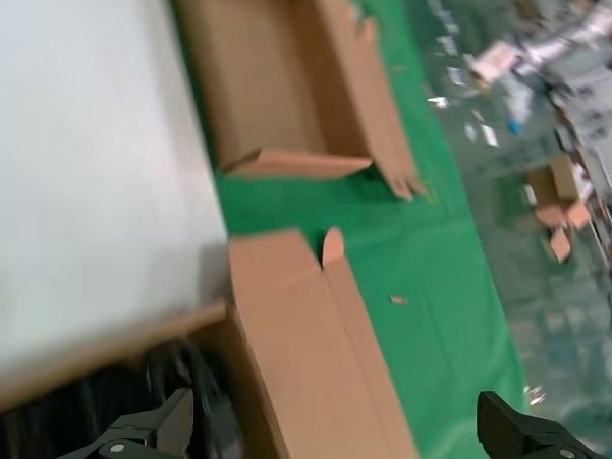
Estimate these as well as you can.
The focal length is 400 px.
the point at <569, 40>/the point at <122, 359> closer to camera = The point at <122, 359>.
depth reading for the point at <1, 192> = 22 cm.
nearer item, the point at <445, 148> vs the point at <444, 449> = The point at <444, 449>.
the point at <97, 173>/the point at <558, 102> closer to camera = The point at <97, 173>.
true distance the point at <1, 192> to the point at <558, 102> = 716 cm.
